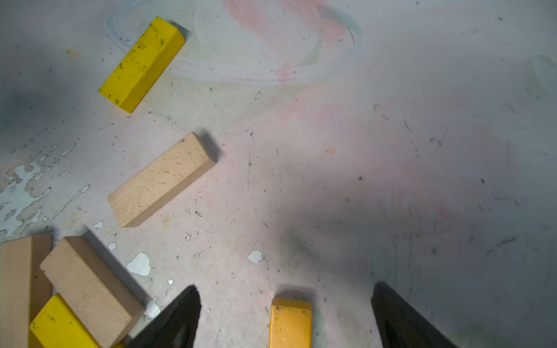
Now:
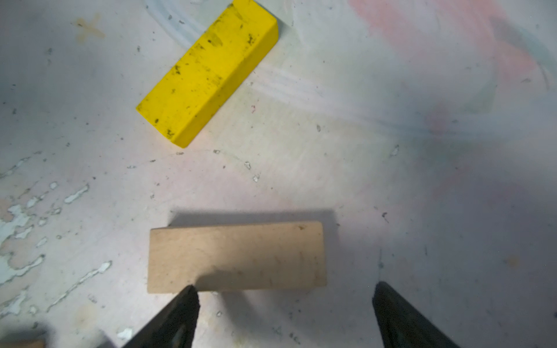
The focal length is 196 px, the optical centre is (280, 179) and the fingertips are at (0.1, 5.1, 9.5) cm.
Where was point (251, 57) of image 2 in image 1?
[164, 52]
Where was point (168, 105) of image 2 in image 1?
[116, 86]
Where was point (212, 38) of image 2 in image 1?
[140, 45]
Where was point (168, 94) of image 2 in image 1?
[116, 80]
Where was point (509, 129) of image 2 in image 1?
[329, 71]
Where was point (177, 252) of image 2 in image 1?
[127, 174]
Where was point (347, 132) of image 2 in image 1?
[228, 89]
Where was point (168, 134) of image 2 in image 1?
[116, 102]
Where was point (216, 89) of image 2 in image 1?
[143, 73]
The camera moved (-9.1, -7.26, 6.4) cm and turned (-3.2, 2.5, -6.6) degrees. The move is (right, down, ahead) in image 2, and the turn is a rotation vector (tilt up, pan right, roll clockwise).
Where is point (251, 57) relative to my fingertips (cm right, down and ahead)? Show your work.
Same point in image 1: (164, 52)
Lens distortion: small
Corrected for the turn = (164, 52) rotated by (3.2, -2.5, 6.6) degrees = (164, 18)
Shift in x = 164 - 251 = -87 px
Pixels from centre = 164 - 280 = -116 px
Depth = (focal length · move right - pixels from centre · move ahead) / shift = (196 · (-9.1) - (-116) · 6.4) / (-87) = (-1783.6 - (-742.4)) / (-87) = -1041.2 / (-87) = 12.0 cm
Right of the camera ≈ -1.8 cm
Down from the camera ≈ -7.0 cm
Offset = (right, down, depth) - fingertips = (-1.8, -7.0, 12.0) - (0.1, 5.1, 9.5) = (-1.9, -12.1, 2.5) cm
Between the fingers? no
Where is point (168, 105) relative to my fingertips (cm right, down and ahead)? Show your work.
Same point in image 1: (116, 86)
Lens distortion: small
Corrected for the turn = (116, 86) rotated by (3.2, -2.5, 6.6) degrees = (109, 48)
Shift in x = 109 - 168 = -59 px
Pixels from centre = 109 - 280 = -171 px
Depth = (focal length · move right - pixels from centre · move ahead) / shift = (196 · (-9.1) - (-171) · 6.4) / (-59) = (-1783.6 - (-1094.4)) / (-59) = -689.2 / (-59) = 11.7 cm
Right of the camera ≈ -6.7 cm
Down from the camera ≈ -4.1 cm
Offset = (right, down, depth) - fingertips = (-6.7, -4.1, 11.7) - (0.1, 5.1, 9.5) = (-6.8, -9.2, 2.2) cm
Between the fingers? no
